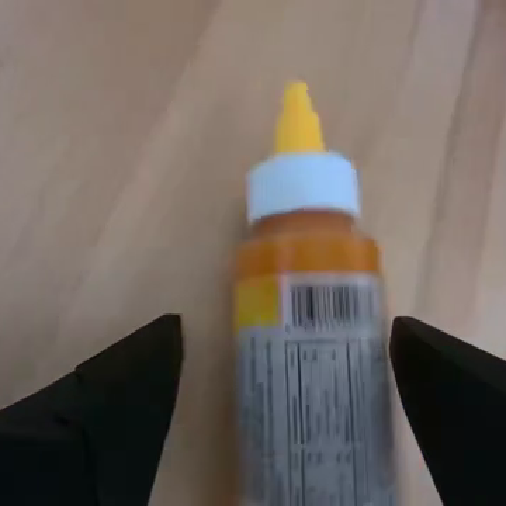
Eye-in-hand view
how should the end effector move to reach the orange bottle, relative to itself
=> 0.3 cm right; 1.4 cm up; 1.5 cm back.
